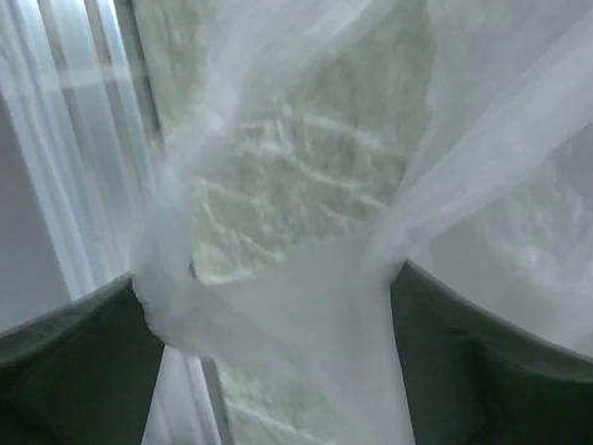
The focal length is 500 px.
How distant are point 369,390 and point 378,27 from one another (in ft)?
0.680

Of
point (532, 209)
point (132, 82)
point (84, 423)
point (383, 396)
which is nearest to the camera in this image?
point (84, 423)

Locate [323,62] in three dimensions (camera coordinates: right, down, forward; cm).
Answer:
(1.3, -7.6, 23.3)

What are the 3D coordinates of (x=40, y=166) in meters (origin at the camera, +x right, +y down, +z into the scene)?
(-0.158, -0.035, 0.304)

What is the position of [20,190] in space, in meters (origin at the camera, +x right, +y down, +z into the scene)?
(-0.178, -0.021, 0.317)

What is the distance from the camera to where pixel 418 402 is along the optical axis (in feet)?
0.362

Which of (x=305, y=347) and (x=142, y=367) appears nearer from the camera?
(x=142, y=367)

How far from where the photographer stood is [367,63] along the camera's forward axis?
0.747ft

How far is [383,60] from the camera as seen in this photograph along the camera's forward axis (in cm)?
22.5

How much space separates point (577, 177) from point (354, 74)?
11.1cm

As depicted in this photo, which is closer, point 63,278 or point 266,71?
point 266,71

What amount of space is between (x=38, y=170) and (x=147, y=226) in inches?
3.11

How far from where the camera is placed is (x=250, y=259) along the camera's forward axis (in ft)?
0.953

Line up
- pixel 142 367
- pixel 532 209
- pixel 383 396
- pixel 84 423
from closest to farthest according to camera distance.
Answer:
1. pixel 84 423
2. pixel 142 367
3. pixel 532 209
4. pixel 383 396

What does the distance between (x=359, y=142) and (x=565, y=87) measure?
0.093 m

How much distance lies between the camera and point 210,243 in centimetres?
29.4

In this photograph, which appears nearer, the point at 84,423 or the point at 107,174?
the point at 84,423

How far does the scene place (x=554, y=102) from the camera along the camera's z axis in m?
0.210

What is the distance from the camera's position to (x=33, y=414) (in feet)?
0.233

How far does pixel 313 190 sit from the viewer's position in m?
0.262

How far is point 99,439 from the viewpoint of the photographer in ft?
0.311

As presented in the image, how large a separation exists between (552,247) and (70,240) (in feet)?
0.927

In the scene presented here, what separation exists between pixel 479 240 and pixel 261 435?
20.8cm
